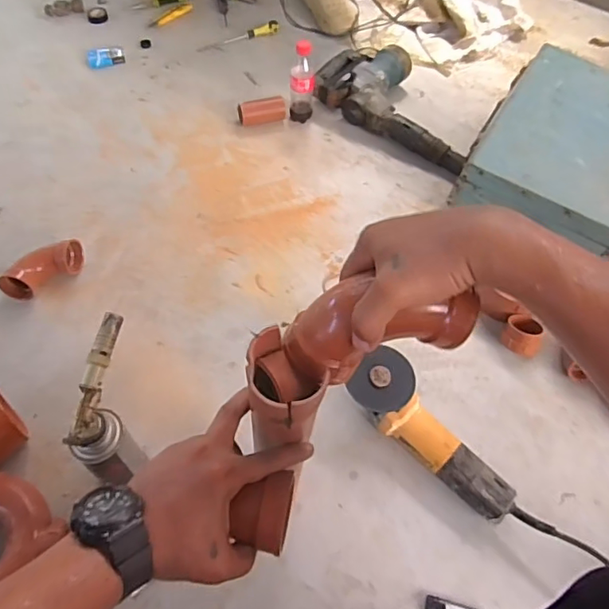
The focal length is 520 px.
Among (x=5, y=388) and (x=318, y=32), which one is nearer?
(x=5, y=388)

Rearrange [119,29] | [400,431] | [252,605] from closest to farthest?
[252,605], [400,431], [119,29]

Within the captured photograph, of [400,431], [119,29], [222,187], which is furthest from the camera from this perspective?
[119,29]

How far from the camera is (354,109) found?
1.114 metres

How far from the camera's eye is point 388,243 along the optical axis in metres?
0.353

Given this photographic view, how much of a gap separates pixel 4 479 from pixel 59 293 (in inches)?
12.56

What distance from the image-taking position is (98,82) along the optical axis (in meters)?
1.186

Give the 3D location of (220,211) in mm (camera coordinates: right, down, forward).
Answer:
(-169, -188, 1010)

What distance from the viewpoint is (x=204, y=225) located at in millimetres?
993

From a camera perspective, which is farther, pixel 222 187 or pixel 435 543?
pixel 222 187

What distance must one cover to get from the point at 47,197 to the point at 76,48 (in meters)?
0.506

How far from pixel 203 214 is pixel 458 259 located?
753mm

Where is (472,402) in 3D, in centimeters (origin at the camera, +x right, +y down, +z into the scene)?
(25.8, 14.7, 83.1)

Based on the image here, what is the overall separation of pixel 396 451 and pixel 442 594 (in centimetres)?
17.8

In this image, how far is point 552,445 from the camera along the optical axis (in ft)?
2.598

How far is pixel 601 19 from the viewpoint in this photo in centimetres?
139.6

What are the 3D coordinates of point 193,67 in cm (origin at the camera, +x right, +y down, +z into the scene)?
(-28.1, -60.3, 125.1)

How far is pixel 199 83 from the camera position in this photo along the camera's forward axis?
1.216m

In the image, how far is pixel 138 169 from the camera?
107.0 cm

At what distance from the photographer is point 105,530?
0.354 metres

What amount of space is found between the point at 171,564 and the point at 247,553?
2.66 inches

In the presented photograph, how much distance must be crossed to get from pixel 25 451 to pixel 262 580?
38.0cm
